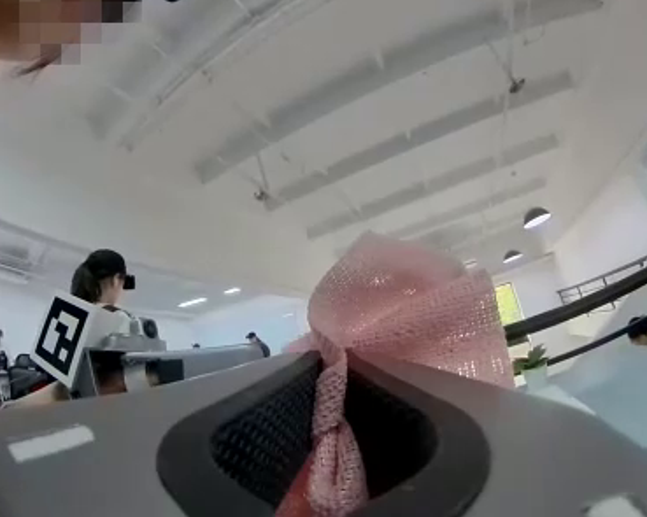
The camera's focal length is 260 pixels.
Q: Estimate how far the spot at pixel [383, 106] lies from the spot at pixel [128, 160] in the physical scene. A rough figure will do.
A: Approx. 317 cm
Q: Where along the depth axis is the spot at pixel [230, 158], counting from the camera? A rough figure will do.
A: Approx. 310 cm
Q: For this image, determine the depth of the spot at pixel [339, 65]. A rough figure will do.
A: Approx. 223 cm
Q: Distance, the spot at pixel [230, 158] to the spot at pixel [533, 198]? A rough figure will do.
A: Approx. 640 cm
Q: how far is it the spot at pixel [339, 65] to the spot at pixel [425, 104]
A rough figure will do.
A: Approx. 139 cm
Q: Tell me how far into the scene the spot at pixel [563, 153] sits, measured from the camera. A rough figure will do.
A: Approx. 379 cm
Q: I want the one farther from the camera, the spot at pixel [533, 198] or the spot at pixel [425, 104].
A: The spot at pixel [533, 198]
Q: What is the depth value of the spot at pixel [383, 106]? A rough figure will do.
A: Approx. 287 cm
